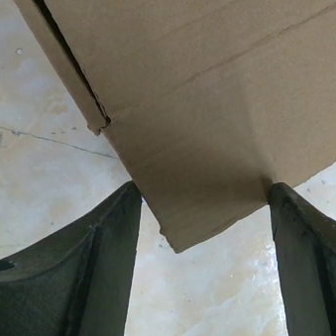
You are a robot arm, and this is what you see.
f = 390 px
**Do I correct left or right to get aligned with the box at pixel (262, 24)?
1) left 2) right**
2

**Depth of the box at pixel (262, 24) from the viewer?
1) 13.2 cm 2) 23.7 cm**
1

